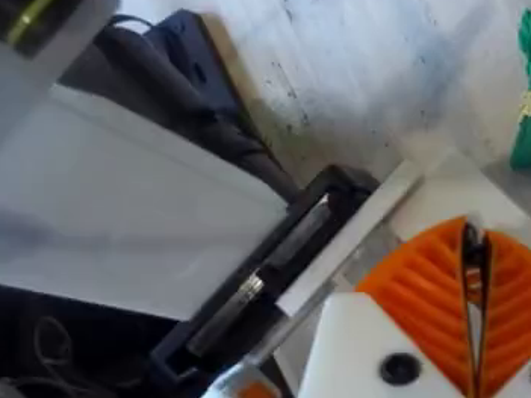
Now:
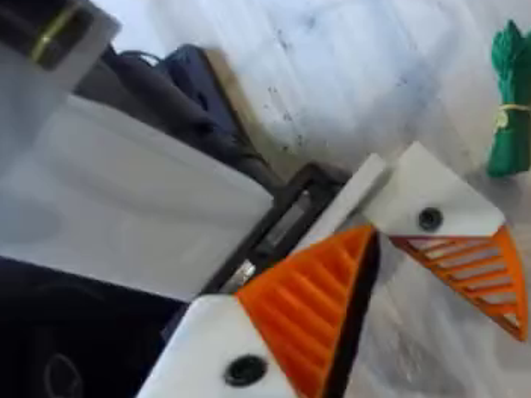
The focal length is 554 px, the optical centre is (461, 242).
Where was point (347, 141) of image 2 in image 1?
[357, 123]
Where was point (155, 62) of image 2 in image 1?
[144, 29]
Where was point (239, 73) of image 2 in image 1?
[239, 43]
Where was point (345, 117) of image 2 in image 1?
[356, 96]
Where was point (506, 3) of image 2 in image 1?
out of view
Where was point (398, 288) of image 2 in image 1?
hidden
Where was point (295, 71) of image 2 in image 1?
[302, 44]
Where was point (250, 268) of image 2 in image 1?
[257, 283]
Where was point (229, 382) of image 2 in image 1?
on the gripper
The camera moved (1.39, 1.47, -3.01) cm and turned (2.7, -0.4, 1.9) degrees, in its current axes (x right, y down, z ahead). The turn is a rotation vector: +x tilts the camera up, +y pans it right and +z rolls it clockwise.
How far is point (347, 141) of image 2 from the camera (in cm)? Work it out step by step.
Same point in image 1: (357, 123)
Lens distortion: small
Corrected for the turn = (357, 123) rotated by (-2.7, 0.4, -1.9) degrees = (358, 154)
Shift in y = 154 − 141 = 13 px
Pixels from centre = 154 − 242 = -88 px
Depth = (focal length × move down − pixels from centre × move ahead) / shift = (554 × 1.47 − (-88) × (-3.01)) / 13 = (814.38 − 264.88) / 13 = 549.5 / 13 = 42.3 cm
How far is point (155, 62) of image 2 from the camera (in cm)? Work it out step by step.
Same point in image 1: (144, 29)
Lens distortion: small
Corrected for the turn = (144, 29) rotated by (-2.7, 0.4, -1.9) degrees = (148, 69)
Shift in x = 148 − 155 = -7 px, too small to triangulate
Estimated depth ≈ 44.8 cm
